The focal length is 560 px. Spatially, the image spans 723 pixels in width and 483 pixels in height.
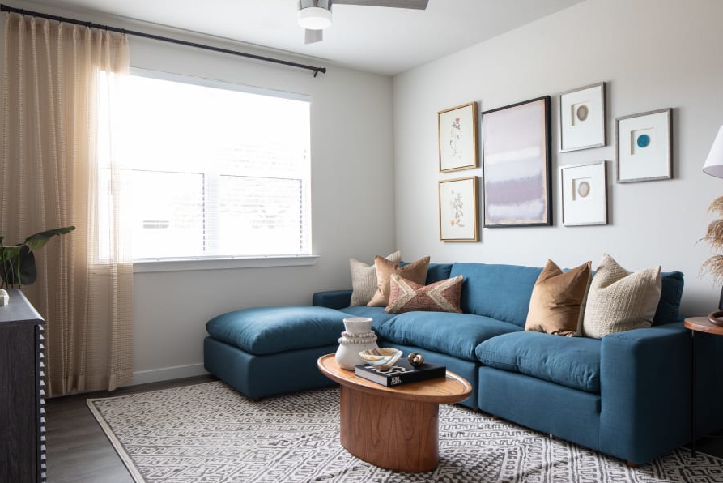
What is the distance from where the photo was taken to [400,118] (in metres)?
5.43

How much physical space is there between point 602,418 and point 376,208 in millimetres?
3222

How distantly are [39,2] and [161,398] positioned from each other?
9.04 ft

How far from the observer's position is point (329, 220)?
16.7 ft

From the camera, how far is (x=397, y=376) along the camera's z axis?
2.40m

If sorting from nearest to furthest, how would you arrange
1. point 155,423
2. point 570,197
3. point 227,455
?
point 227,455, point 155,423, point 570,197

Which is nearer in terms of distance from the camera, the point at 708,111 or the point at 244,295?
the point at 708,111

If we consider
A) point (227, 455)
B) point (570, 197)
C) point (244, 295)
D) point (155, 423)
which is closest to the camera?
point (227, 455)

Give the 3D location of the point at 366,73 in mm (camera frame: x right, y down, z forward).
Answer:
(49, -1607, 5351)

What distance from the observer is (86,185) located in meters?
3.84

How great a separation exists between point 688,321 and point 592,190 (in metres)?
1.34

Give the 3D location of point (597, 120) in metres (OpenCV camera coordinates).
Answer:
(1.55, -0.80, 3.64)

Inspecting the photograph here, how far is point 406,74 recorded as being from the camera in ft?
17.6

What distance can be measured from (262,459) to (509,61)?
11.0ft

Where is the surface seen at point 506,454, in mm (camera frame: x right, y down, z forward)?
(704, 1033, 2663)

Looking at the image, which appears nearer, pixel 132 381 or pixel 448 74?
pixel 132 381

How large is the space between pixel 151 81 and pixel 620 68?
10.9 ft

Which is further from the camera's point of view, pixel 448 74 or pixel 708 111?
pixel 448 74

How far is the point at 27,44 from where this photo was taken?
3725mm

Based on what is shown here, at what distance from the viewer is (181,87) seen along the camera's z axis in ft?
14.4

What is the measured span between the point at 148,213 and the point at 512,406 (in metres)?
2.93

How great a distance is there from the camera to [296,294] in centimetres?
489

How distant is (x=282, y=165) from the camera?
4.86m
